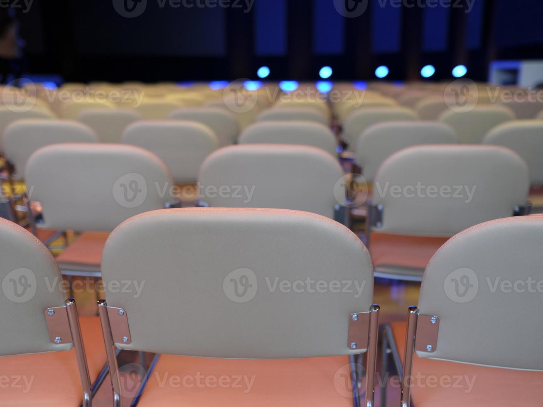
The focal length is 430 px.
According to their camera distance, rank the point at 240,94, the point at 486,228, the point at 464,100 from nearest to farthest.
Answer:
the point at 486,228 → the point at 464,100 → the point at 240,94

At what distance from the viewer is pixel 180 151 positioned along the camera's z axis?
247 centimetres

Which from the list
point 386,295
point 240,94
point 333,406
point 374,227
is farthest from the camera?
point 240,94

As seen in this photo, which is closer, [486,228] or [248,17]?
[486,228]

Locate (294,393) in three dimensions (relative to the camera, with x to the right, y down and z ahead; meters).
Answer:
(0.06, 0.47, 1.06)

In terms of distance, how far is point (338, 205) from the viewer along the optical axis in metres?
1.68

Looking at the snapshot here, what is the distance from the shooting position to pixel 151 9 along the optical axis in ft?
44.3

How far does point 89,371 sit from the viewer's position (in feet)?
3.82

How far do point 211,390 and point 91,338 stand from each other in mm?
473

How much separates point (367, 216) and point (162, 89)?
20.8 ft

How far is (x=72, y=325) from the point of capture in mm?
964

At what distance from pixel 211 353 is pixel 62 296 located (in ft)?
1.15

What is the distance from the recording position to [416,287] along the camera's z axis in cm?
250

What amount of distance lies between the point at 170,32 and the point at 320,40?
504 centimetres

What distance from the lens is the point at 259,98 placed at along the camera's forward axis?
5.19 m

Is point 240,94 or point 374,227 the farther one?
point 240,94

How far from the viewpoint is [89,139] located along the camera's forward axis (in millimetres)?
2367

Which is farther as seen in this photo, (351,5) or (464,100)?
(351,5)

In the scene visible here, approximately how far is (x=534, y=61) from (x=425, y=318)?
39.7 feet

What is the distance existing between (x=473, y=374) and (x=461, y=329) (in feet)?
1.06

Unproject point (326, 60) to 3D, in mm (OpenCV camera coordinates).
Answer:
(1942, -5011, 15067)

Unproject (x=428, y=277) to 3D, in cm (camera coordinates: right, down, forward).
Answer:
(32, 15, 87)

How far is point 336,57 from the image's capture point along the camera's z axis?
15.0 metres
